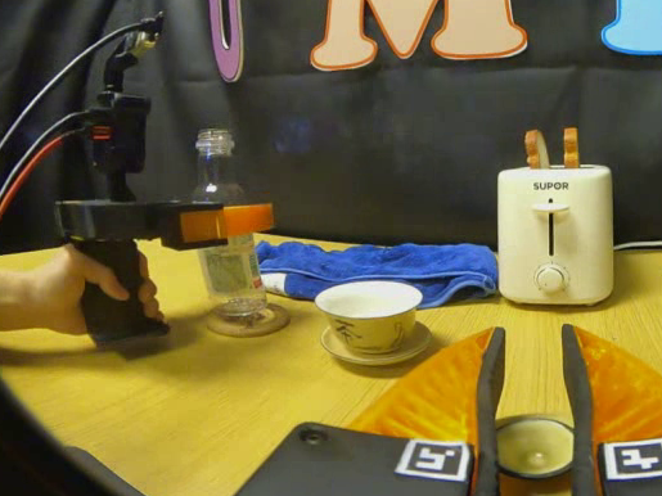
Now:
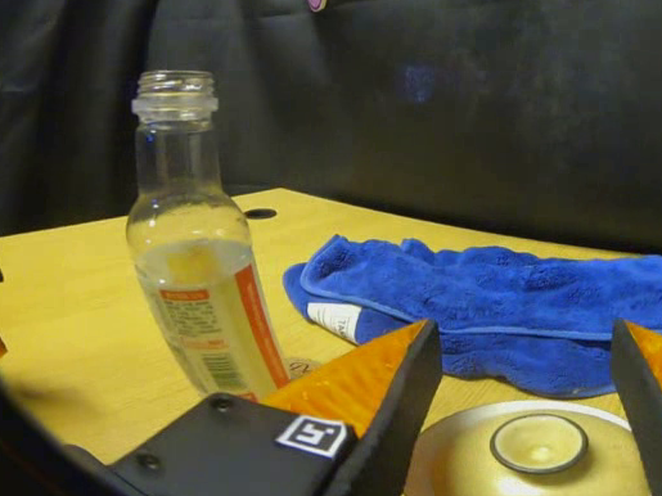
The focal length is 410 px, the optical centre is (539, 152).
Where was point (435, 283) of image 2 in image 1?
[327, 258]
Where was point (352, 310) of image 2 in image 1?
[281, 275]
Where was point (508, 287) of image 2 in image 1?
[371, 261]
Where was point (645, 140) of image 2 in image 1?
[457, 171]
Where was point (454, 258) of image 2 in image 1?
[339, 251]
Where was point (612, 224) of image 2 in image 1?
[444, 230]
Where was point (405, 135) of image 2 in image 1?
[299, 176]
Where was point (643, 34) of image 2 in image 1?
[451, 102]
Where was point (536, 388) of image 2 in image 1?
hidden
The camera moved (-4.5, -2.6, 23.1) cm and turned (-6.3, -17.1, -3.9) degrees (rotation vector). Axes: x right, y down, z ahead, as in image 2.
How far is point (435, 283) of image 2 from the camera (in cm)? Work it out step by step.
Match in image 1: (327, 258)
Lens distortion: too large to triangulate
Depth ≈ 29.5 cm
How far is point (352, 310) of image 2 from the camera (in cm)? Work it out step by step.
Match in image 1: (281, 275)
Lens distortion: too large to triangulate
Depth ≈ 25.6 cm
